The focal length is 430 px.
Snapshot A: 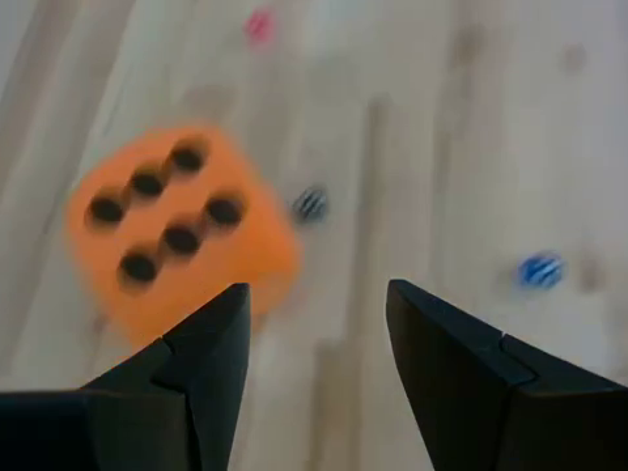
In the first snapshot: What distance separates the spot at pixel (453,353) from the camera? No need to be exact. Estimated at 75 mm.
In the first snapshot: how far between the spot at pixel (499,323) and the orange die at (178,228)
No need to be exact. Best guess: 169 mm.
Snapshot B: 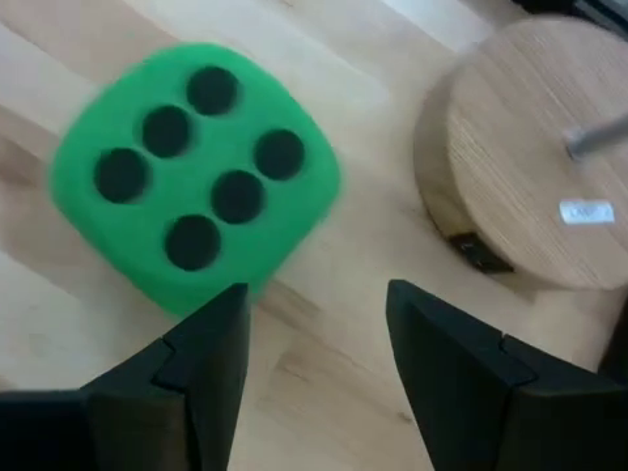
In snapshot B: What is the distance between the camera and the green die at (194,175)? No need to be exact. Around 126 mm.
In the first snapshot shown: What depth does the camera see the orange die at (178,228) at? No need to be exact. 158 mm.
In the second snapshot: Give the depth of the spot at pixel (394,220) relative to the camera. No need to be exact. I'd estimate 225 mm.
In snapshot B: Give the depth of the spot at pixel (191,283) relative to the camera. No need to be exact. About 123 mm from the camera.
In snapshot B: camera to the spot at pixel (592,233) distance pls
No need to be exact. Somewhere near 211 mm.
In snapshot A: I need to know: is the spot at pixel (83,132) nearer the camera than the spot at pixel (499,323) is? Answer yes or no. no
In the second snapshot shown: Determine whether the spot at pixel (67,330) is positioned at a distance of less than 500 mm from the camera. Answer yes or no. yes
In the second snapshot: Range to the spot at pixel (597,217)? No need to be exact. 213 mm, roughly.
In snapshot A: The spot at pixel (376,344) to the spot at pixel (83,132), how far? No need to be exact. Around 225 mm.
